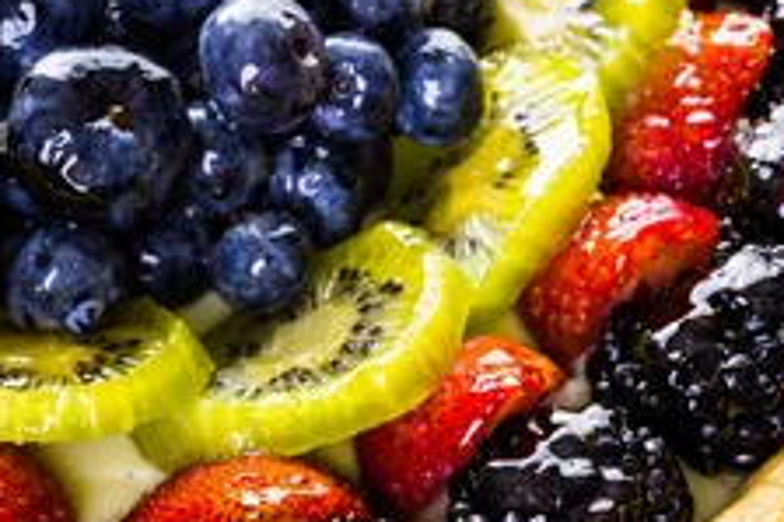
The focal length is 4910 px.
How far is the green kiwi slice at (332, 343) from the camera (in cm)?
57.3
